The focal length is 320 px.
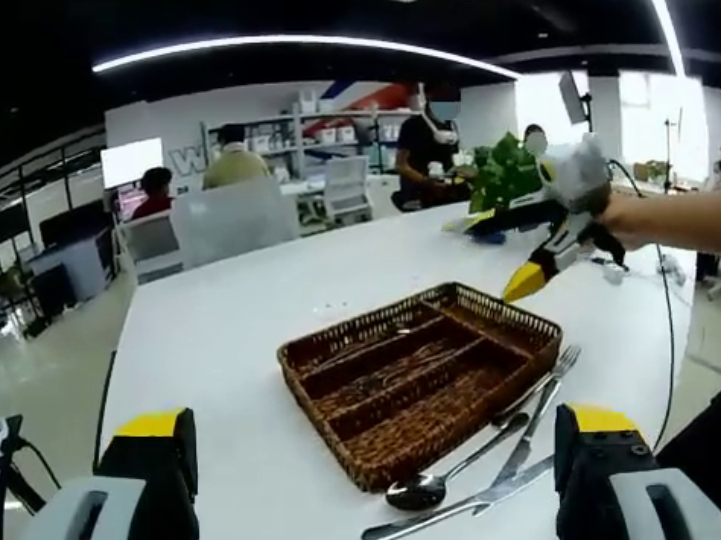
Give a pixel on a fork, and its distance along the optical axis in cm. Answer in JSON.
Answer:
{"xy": [559, 376], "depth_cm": 37.2}

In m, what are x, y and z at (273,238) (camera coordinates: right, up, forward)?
(-0.335, 0.123, 1.201)

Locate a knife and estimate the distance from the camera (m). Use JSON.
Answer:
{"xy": [455, 513], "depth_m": 0.228}

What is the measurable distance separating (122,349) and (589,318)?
95.6cm

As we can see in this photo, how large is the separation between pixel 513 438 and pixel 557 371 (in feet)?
0.48

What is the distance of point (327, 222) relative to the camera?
3.10 meters

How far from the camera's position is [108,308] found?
110.68 inches

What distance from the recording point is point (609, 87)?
3.29 meters

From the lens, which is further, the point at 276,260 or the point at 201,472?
the point at 276,260

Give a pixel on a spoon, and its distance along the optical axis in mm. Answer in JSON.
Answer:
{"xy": [431, 486], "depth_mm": 246}

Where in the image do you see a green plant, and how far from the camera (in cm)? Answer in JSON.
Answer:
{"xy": [504, 172], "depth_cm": 76.5}

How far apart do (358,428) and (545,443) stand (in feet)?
0.72

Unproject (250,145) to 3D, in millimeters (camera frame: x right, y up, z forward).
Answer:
(-1840, 2082, 4863)

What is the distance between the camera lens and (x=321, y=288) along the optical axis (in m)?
0.75

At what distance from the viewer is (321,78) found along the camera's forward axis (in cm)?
487.4

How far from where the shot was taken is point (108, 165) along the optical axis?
209.3 cm

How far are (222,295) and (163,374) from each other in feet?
1.08

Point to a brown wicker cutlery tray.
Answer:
(349, 358)

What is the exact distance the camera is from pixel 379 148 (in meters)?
4.19

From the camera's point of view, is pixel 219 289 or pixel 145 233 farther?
pixel 145 233

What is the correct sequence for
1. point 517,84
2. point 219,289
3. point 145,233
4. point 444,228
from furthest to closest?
point 517,84
point 145,233
point 444,228
point 219,289

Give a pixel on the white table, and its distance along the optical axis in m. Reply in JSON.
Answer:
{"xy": [227, 312], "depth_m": 0.682}

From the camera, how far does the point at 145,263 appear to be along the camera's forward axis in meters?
1.69
